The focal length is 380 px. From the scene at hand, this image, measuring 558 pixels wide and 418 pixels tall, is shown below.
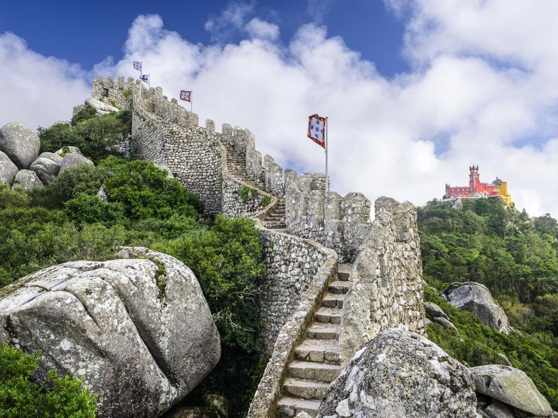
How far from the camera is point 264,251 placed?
1112 cm

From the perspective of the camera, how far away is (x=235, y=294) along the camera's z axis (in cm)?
1043

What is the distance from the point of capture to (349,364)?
2.40 meters

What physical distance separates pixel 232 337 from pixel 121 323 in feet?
13.9

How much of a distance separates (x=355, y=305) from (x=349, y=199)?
14.4 ft

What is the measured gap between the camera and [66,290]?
6.28 meters

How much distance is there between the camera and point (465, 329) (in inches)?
679

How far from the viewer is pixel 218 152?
20.6 meters

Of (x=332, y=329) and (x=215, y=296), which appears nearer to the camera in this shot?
(x=332, y=329)

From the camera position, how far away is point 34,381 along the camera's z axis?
570 centimetres

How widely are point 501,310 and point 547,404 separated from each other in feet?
59.2

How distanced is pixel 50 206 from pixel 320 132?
13372mm

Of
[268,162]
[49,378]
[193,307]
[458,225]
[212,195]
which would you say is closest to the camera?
[49,378]

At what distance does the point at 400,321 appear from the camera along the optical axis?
252 inches

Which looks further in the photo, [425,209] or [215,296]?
[425,209]

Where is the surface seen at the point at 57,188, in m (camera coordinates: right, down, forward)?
(-11.38, -1.03, 18.93)

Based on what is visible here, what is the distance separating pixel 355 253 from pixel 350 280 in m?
3.44

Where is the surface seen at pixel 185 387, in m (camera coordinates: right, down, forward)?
(-1.97, 3.76, 7.86)

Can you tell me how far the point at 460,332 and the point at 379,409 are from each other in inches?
651

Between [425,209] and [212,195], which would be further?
[425,209]

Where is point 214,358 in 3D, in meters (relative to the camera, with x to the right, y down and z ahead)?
(-1.50, 3.43, 8.62)

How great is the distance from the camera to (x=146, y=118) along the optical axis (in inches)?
975

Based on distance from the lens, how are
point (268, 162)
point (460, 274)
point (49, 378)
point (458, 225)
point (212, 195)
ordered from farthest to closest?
point (458, 225)
point (460, 274)
point (212, 195)
point (268, 162)
point (49, 378)
